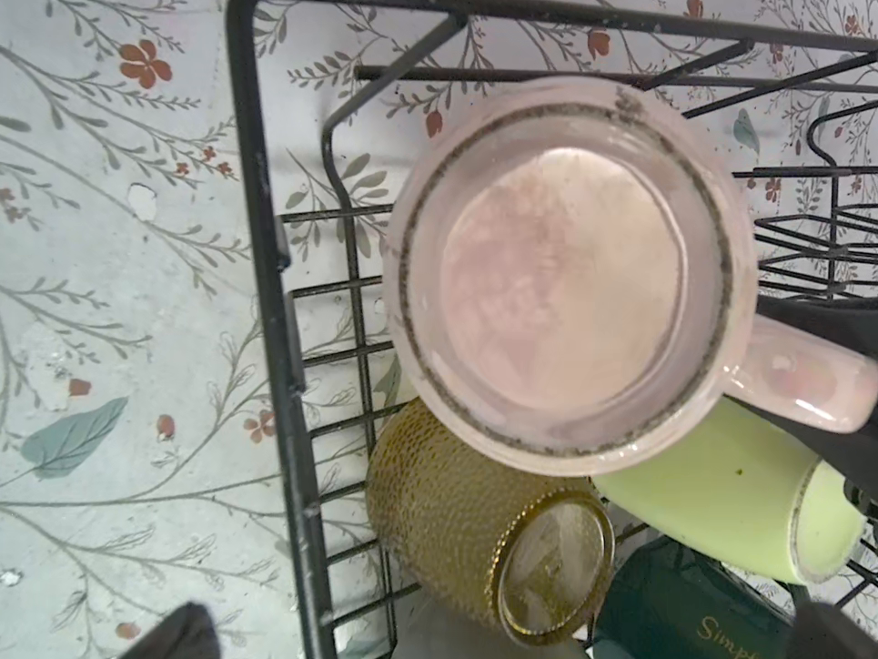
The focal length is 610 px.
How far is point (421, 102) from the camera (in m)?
0.259
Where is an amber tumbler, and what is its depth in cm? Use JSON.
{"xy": [500, 535], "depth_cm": 18.9}
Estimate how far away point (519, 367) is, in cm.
13.9
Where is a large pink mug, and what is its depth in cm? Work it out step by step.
Pixel: (579, 327)
Opposite edges: (452, 430), (744, 206)
Apparent span = sqrt((744 - 452)^2 + (430 - 206)^2) = 368 px
Physical span ≈ 7.8 cm
Distance from the camera = focal length * physical span / apparent span = 610 * 7.8 / 368 = 12.9 cm
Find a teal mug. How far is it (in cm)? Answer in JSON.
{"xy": [688, 638], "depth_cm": 29.0}
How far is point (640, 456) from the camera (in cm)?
13.4
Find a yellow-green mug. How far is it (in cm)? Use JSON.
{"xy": [737, 490], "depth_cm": 24.0}
